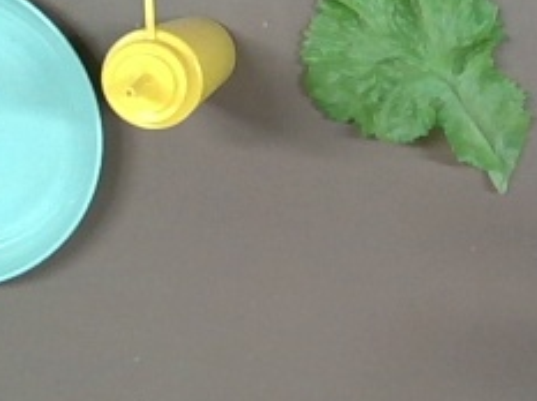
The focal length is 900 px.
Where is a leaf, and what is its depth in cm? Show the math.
Position in the image: (402, 40)
Edges: (314, 15), (523, 101)
Apparent size = sqrt((523 - 314)^2 + (101 - 15)^2) = 226 px
Real size: about 13.8 cm
Distance from the camera = focal length * real size / apparent size = 900 * 13.8 / 226 = 55.0 cm
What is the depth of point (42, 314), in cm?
58.7
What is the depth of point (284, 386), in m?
0.60
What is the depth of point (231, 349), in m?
0.59
